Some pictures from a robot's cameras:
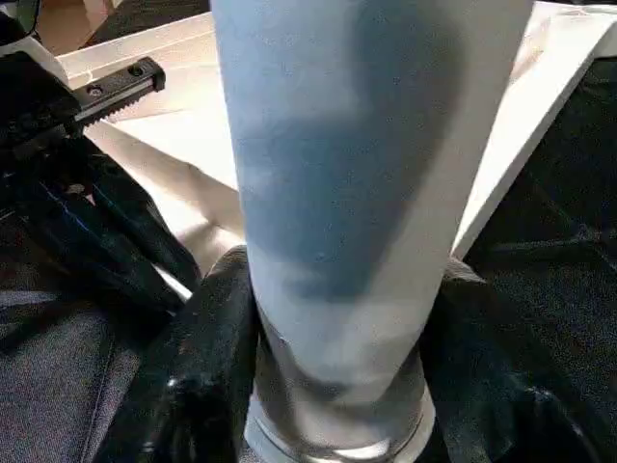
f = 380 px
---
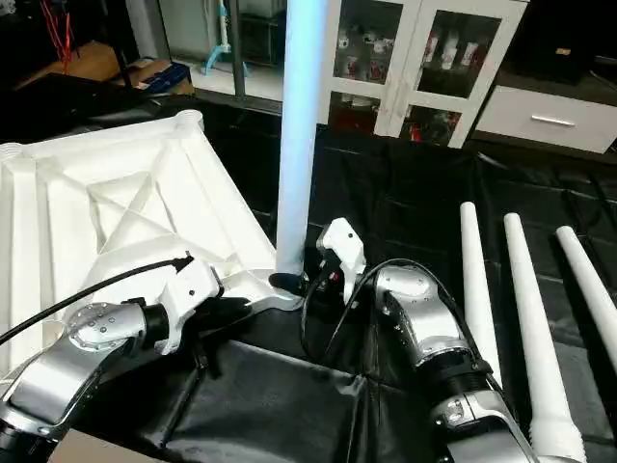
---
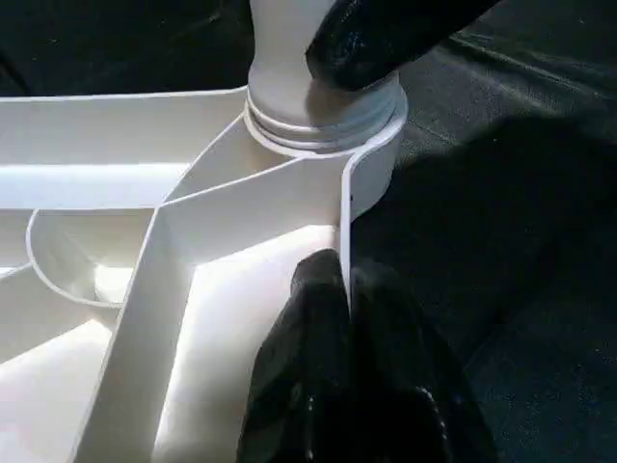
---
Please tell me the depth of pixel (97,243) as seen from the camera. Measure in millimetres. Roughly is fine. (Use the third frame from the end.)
163 millimeters
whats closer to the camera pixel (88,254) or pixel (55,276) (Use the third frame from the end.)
Pixel (88,254)
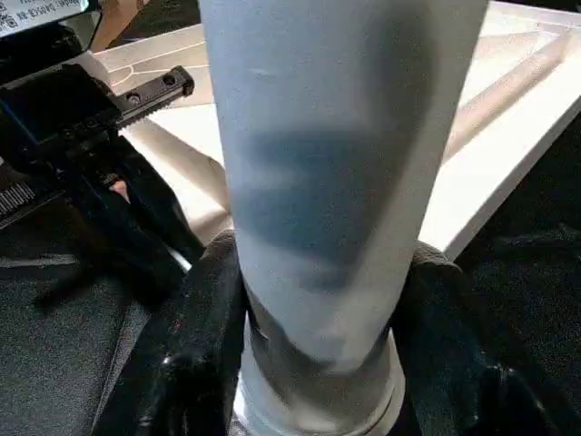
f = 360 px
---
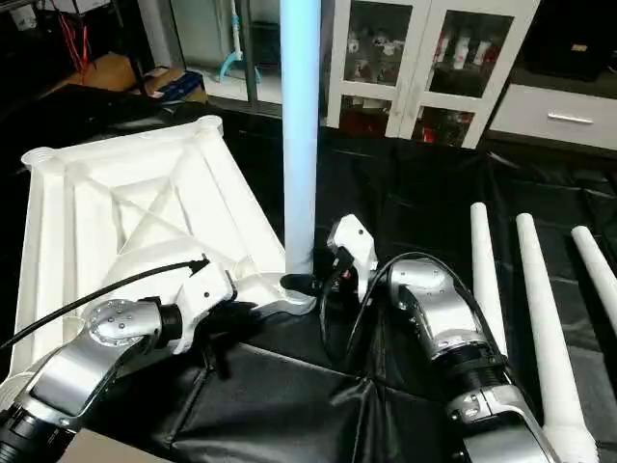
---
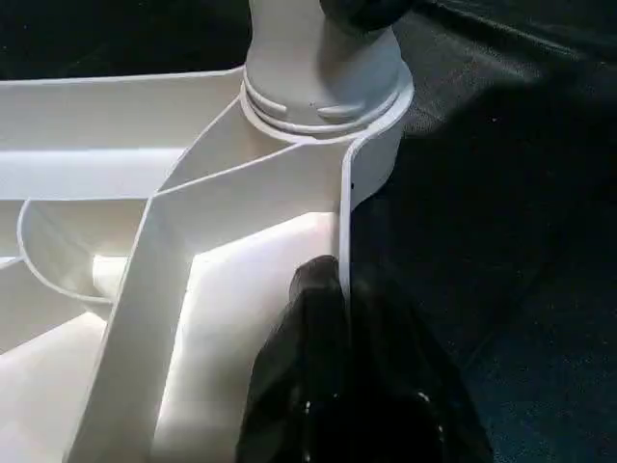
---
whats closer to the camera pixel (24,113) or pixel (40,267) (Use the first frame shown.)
Pixel (24,113)
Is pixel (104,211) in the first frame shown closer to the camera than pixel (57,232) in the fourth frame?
Yes
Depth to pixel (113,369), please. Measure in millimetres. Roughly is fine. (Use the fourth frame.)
177 millimeters
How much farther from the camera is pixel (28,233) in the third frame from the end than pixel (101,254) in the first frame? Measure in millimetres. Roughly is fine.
79 millimeters
